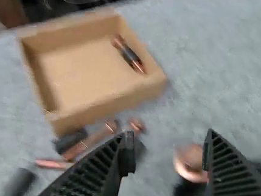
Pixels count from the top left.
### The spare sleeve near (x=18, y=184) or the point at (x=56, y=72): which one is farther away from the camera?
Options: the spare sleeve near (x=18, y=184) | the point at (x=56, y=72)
the point at (x=56, y=72)

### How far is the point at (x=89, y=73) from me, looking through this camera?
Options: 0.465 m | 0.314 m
0.465 m

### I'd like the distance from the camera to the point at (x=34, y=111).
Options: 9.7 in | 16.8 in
16.8 in

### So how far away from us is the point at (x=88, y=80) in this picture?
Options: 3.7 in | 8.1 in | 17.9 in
17.9 in

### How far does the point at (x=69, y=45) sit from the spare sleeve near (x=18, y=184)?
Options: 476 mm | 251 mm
251 mm

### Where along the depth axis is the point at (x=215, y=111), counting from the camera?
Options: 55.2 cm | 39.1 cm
39.1 cm

